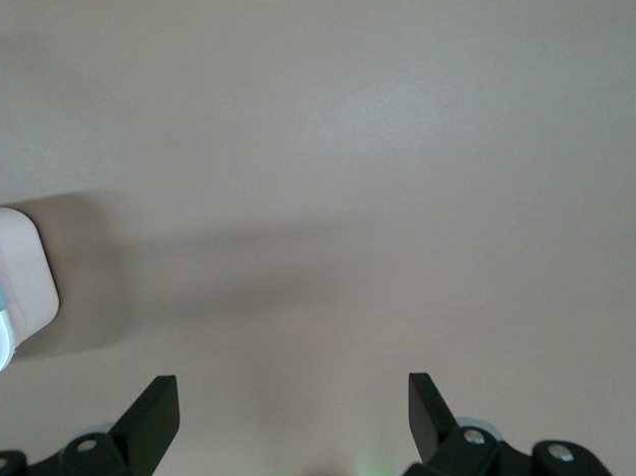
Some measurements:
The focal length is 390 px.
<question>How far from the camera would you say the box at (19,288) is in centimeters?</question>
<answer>about 53.1 centimetres</answer>
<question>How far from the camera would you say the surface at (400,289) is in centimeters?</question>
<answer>about 62.0 centimetres</answer>
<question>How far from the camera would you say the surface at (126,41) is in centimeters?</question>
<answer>about 56.1 centimetres</answer>
